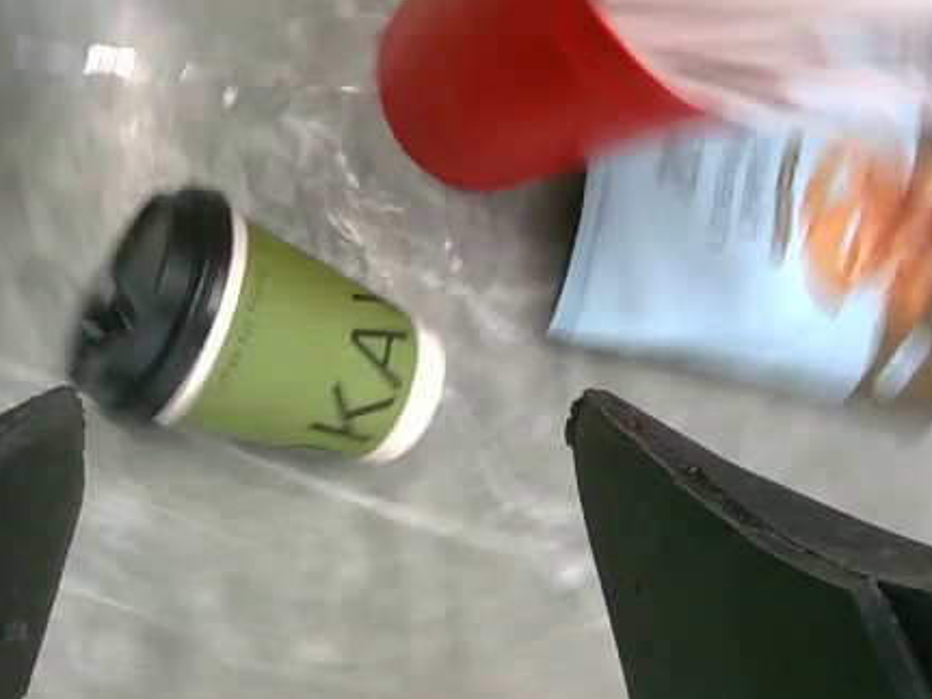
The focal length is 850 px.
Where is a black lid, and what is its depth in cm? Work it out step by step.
Pixel: (152, 306)
Edge pixels: (102, 406), (209, 191)
Apparent span = sqrt((209 - 102)^2 + (406 - 191)^2) = 240 px
Physical span ≈ 8.5 cm
Depth = focal length * physical span / apparent span = 850 * 8.5 / 240 = 30.1 cm
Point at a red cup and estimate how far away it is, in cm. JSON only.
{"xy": [507, 78], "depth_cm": 31.1}
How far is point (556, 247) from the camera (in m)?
0.429
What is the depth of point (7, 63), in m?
0.336
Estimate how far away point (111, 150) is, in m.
0.350
